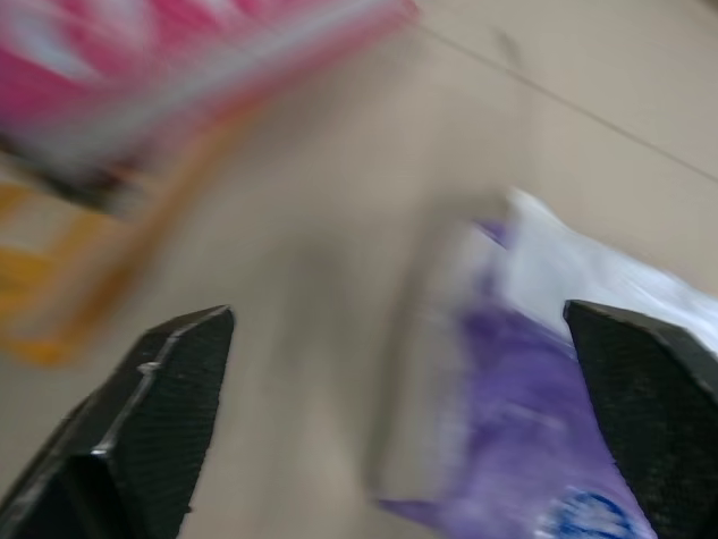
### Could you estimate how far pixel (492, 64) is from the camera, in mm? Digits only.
239

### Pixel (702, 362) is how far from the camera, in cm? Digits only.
6.5

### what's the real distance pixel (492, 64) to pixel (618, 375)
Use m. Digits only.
0.207

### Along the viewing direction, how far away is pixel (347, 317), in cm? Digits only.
15.5

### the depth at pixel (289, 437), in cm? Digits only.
13.4

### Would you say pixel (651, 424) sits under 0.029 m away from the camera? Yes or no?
No.

